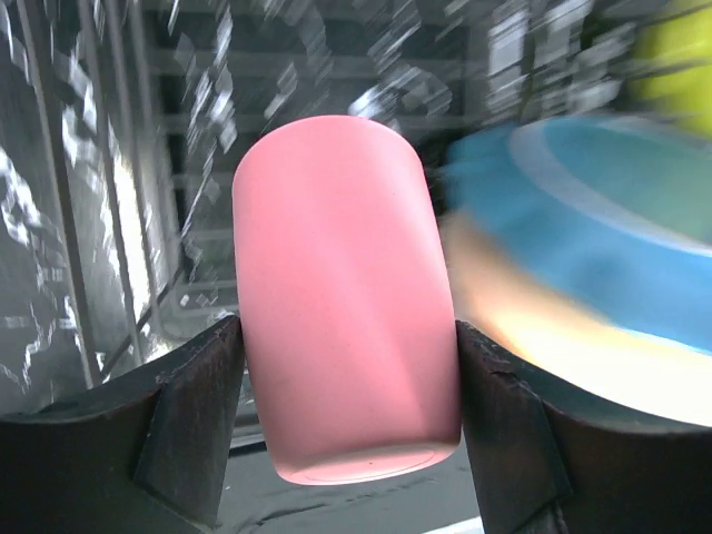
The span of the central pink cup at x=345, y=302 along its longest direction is 11.4 centimeters.
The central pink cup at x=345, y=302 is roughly 6.3 centimeters across.
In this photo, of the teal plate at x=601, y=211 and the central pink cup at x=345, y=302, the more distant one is the teal plate.
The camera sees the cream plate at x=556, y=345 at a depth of 17.4 centimeters.
